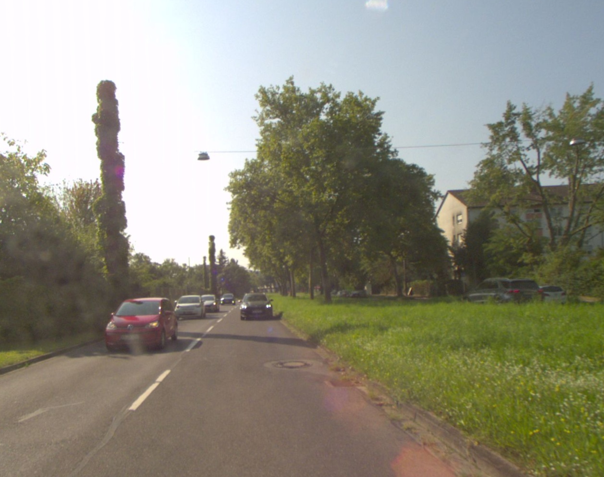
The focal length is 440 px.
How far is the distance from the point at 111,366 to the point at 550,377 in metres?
8.55

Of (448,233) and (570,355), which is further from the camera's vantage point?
(448,233)

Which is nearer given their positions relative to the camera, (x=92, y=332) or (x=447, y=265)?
(x=92, y=332)

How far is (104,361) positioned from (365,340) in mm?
6497

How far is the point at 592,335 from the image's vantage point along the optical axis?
947cm

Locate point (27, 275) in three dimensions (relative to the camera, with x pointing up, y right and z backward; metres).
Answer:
(-1.29, -9.92, -14.41)

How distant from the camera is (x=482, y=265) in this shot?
63.5m

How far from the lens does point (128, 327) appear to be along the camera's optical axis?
11.3 m

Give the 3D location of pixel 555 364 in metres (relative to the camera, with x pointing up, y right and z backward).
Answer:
(-1.91, 3.69, -6.91)

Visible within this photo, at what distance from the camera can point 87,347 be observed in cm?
1288

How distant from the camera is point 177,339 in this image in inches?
556

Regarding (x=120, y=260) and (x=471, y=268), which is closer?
(x=120, y=260)

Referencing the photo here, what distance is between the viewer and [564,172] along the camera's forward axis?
145 ft

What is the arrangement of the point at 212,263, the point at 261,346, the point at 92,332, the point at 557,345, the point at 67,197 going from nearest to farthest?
the point at 557,345, the point at 261,346, the point at 92,332, the point at 67,197, the point at 212,263

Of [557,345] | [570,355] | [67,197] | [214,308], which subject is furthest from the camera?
[67,197]

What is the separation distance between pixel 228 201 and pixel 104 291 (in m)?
12.4

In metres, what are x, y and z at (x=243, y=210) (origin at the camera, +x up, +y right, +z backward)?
(1.77, -4.13, -29.13)

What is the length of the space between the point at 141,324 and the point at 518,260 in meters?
47.6

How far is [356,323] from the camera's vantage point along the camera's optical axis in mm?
13633

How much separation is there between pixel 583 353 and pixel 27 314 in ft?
49.4

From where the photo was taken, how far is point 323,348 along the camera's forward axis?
36.9 feet

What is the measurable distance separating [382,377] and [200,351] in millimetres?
6367

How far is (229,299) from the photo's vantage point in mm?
56106
